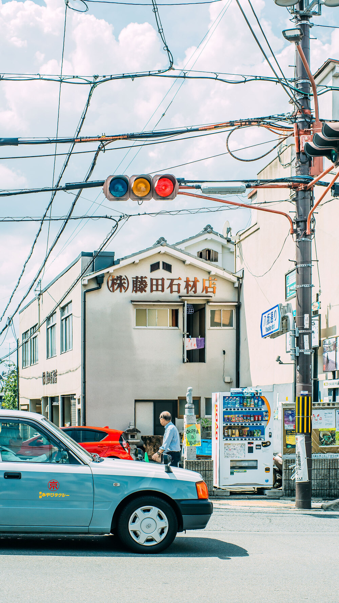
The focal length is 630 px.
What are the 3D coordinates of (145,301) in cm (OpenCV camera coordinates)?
(-99, 1, 2572)

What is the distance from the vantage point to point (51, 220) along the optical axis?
14.6 meters

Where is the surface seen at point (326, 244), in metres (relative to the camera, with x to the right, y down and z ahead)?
(4.15, -1.51, 16.66)

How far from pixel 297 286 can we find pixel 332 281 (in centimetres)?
411

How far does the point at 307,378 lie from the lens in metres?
12.2

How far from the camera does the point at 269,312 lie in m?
15.6

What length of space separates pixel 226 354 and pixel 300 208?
14.5 meters

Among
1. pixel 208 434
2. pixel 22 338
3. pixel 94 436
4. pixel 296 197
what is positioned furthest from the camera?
pixel 22 338

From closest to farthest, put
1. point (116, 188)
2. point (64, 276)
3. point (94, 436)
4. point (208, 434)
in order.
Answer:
1. point (116, 188)
2. point (94, 436)
3. point (208, 434)
4. point (64, 276)

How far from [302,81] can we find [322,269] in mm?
5850

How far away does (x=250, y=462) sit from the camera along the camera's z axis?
528 inches

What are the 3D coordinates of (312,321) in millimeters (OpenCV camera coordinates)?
(3795, 527, 16750)

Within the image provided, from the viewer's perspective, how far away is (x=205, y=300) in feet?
86.1

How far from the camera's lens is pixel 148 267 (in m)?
26.1

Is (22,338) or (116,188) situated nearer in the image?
(116,188)

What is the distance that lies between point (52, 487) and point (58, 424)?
87.3ft

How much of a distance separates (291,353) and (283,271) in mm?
8244

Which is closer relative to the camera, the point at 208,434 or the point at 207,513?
the point at 207,513

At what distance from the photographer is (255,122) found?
12.7 meters

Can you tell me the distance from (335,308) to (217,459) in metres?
5.25

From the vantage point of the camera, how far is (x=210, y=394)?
2605 centimetres

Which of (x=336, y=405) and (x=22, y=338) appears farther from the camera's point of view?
(x=22, y=338)

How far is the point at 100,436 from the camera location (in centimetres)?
1692
